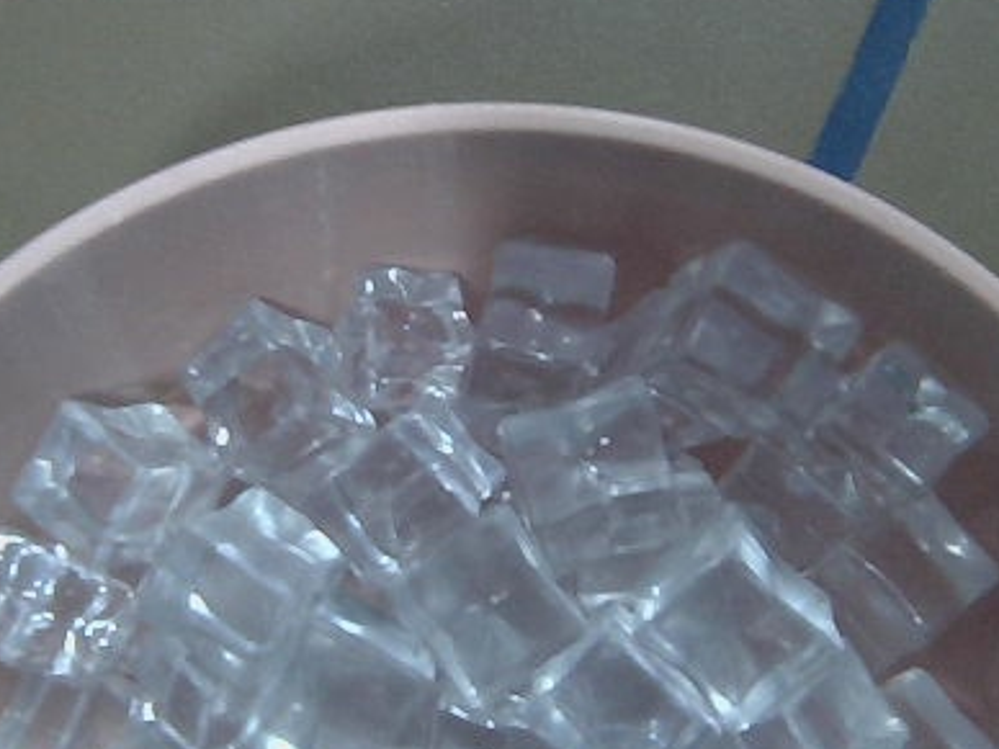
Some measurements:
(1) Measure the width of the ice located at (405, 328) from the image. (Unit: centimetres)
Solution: About 2.3 cm
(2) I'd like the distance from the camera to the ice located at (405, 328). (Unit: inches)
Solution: About 7.9 in
